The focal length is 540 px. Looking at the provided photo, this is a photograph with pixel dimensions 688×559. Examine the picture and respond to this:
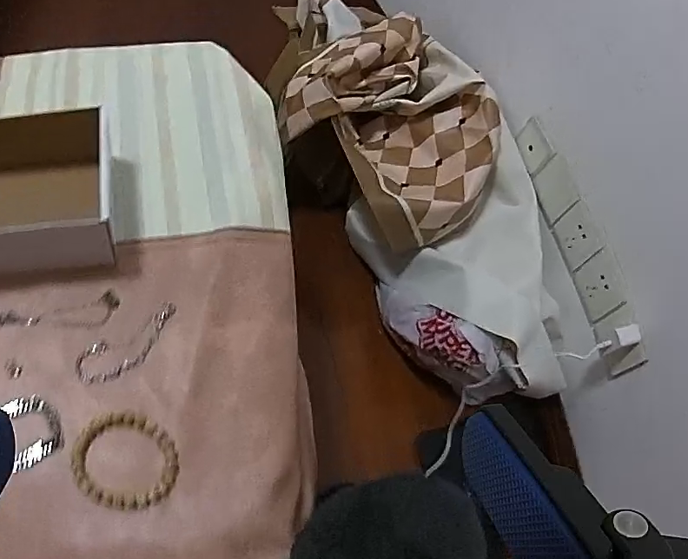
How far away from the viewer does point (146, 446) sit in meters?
0.363

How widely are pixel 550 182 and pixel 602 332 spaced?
260mm

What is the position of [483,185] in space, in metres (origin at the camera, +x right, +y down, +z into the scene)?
(0.225, -0.146, 0.826)

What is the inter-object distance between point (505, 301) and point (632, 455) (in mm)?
335

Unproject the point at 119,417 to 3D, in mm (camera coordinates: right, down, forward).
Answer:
(-164, 106, 364)

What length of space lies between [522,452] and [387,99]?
2.745 feet

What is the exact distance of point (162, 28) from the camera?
1195 mm

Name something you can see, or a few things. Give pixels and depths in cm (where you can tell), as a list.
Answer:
- silver chain (133,364)
- silver bracelet (39,430)
- thin necklace (52,315)
- open cardboard box (17,198): 41.7 cm
- wooden bead bracelet (126,461)

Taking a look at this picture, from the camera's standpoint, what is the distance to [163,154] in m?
0.481

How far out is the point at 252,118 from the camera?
51.9cm

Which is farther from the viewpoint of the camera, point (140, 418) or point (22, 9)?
point (22, 9)

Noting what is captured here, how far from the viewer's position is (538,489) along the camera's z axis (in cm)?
8.6

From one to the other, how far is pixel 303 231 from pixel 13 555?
785 mm

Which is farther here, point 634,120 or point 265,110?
point 634,120

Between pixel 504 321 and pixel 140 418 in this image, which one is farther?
pixel 504 321

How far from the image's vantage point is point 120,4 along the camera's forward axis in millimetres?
1203

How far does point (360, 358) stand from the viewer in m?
0.922

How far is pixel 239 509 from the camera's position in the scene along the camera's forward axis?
0.362 meters
